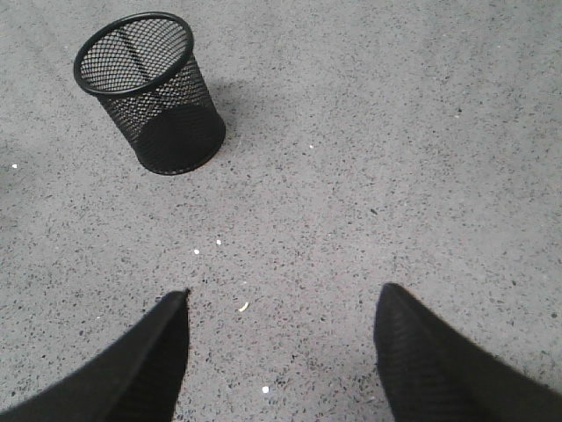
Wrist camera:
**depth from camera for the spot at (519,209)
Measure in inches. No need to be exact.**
12 in

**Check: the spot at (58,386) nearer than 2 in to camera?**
No

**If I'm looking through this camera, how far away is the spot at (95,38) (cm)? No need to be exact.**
33 cm

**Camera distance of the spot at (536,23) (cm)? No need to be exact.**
40 cm

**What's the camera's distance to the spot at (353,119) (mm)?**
370 mm

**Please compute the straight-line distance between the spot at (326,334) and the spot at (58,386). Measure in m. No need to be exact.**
0.22 m

